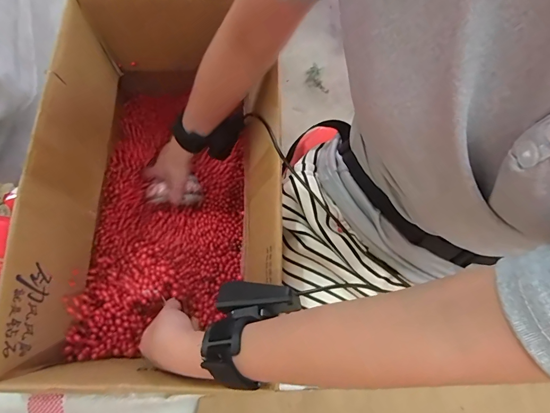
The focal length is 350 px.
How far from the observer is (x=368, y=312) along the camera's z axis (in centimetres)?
22.2

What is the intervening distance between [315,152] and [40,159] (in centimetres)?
31.2

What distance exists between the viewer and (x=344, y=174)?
39.1cm

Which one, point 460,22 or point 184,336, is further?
point 184,336

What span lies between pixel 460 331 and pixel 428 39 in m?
0.15

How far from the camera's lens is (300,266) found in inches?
15.96

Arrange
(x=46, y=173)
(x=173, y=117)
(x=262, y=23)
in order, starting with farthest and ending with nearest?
1. (x=173, y=117)
2. (x=46, y=173)
3. (x=262, y=23)

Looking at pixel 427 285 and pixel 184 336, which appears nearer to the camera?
pixel 427 285

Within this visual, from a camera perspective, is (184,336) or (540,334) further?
(184,336)

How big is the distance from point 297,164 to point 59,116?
28.4 centimetres

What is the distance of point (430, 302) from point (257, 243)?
218 millimetres

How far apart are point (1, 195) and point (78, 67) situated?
18.0cm

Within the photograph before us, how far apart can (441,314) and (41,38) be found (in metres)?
0.79

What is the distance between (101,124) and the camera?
47.6 cm

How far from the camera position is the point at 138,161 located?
56.4 centimetres

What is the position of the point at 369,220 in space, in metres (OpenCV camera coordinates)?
(0.098, 0.014, 0.378)

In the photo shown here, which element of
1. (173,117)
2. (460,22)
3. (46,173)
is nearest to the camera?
(460,22)

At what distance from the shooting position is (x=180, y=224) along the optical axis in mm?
564

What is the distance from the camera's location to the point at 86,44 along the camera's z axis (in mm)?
430

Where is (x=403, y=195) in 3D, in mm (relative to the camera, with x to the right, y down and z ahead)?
(104, -9, 299)

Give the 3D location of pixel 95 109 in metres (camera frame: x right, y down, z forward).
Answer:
(-0.244, -0.131, 0.462)

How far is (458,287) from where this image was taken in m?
0.21

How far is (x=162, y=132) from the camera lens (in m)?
0.58
